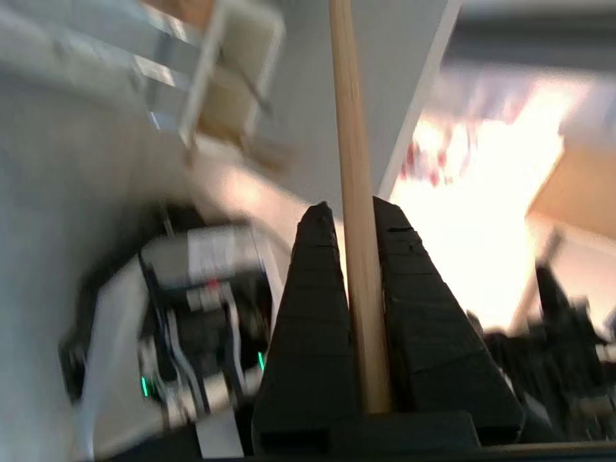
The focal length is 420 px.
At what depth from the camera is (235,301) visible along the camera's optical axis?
97.0 cm

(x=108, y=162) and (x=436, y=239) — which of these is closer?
(x=108, y=162)

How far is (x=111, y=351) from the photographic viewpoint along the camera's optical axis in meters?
0.830

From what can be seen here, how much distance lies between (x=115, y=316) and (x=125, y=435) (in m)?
0.286

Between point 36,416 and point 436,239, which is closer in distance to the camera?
point 36,416

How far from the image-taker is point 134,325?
83.0cm

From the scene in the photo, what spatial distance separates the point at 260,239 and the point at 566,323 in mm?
607

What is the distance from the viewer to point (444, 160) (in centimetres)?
135.4

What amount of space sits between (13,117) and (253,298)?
0.603 m

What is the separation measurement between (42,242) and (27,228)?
44 mm

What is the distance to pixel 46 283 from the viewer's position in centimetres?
94.6

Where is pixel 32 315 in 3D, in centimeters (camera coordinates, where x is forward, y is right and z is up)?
(95.3, -62.2, -19.1)

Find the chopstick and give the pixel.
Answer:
(348, 97)

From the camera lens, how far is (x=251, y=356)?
3.369ft

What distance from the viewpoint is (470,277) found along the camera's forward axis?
1900 mm

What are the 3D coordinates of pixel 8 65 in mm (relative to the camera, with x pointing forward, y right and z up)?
(768, -539, 297)

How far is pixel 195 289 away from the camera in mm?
894
